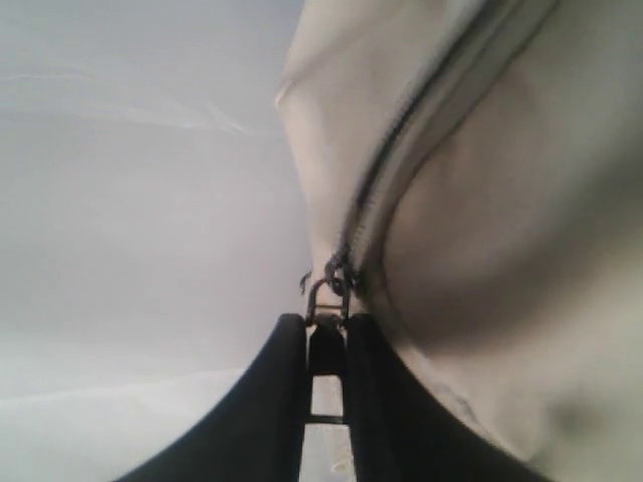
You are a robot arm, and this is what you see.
Find the depth of the surface at <177, 125>.
1: 44.2 centimeters 2: 23.9 centimeters
1
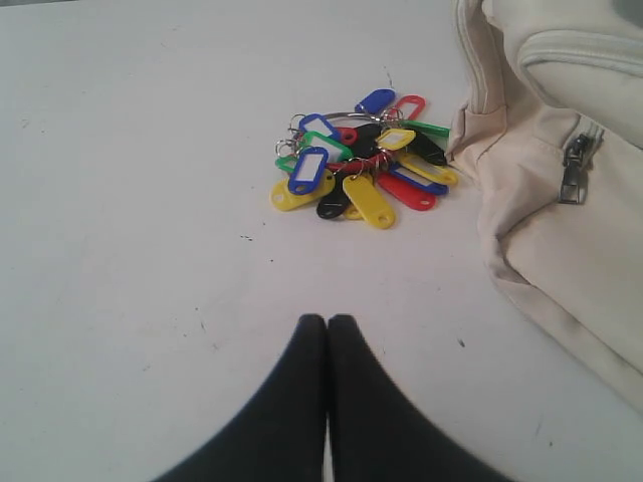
Find the depth of the table @ <132, 200>.
1: 16.1 centimeters 2: 10.8 centimeters 3: 24.0 centimeters 4: 35.8 centimeters
4
